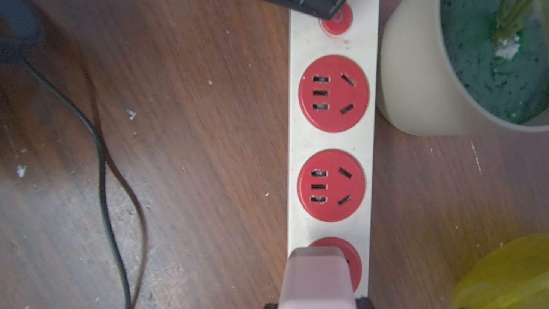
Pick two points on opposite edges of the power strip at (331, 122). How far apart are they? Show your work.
Actual span ≈ 4.3 cm
Opposite edges: (289, 121), (374, 124)
Span in pixels = √((374 − 289)² + (124 − 121)²) = 85 px
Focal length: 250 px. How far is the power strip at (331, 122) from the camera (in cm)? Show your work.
Depth = focal length × actual span / span in pixels = 250 × 4.3 / 85 = 12.6 cm
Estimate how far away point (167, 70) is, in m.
0.15
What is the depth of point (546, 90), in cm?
11.0
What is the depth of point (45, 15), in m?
0.14
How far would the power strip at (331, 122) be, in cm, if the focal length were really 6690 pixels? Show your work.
Depth = focal length × actual span / span in pixels = 6690 × 4.3 / 85 = 338.4 cm
